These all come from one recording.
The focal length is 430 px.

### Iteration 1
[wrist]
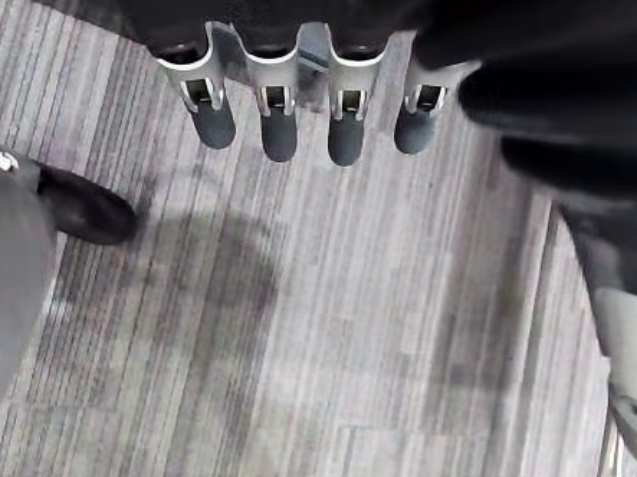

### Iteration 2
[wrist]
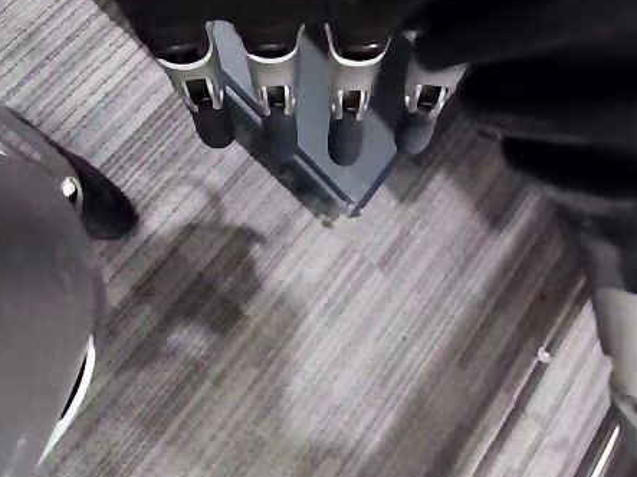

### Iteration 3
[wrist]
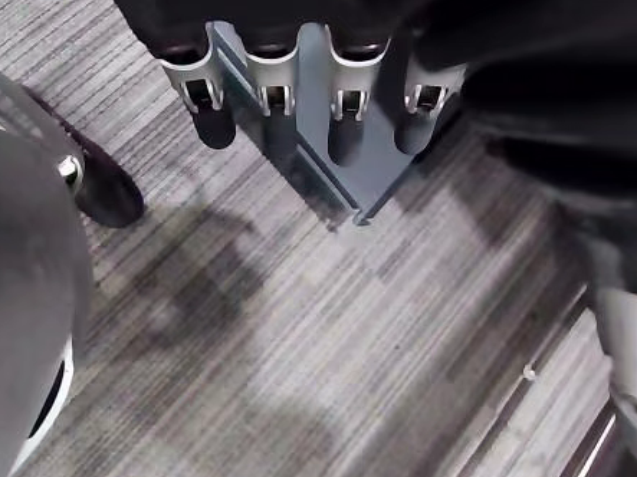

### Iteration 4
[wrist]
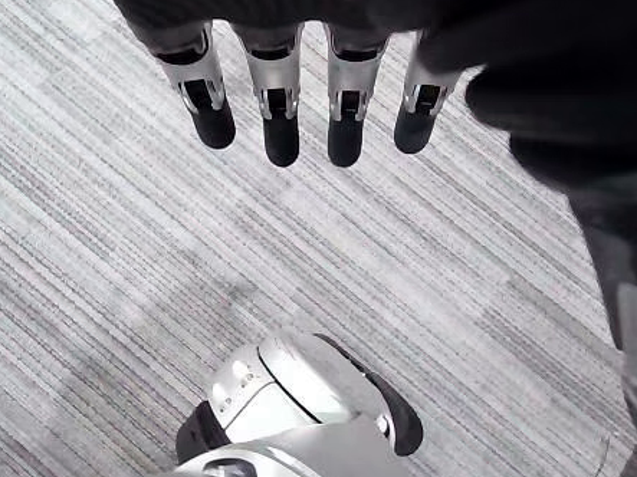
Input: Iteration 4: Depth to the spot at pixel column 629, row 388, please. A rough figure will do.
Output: About 9 centimeters.
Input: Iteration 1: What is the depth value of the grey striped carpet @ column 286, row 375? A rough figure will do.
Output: Around 60 centimeters.
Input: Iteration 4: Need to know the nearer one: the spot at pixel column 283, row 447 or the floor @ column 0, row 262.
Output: The spot at pixel column 283, row 447 sits closer.
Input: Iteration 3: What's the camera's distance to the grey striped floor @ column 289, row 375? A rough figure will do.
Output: Estimated at 61 centimeters.
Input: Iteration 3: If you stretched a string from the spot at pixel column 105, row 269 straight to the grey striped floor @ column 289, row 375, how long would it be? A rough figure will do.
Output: 28 centimeters
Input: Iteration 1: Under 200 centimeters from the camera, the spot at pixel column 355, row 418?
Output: yes
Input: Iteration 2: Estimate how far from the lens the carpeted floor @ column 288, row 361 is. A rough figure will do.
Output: Somewhere near 60 centimeters.
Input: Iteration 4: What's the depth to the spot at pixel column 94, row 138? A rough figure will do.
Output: Around 60 centimeters.
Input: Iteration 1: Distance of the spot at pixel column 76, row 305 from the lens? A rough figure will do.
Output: 52 centimeters or so.
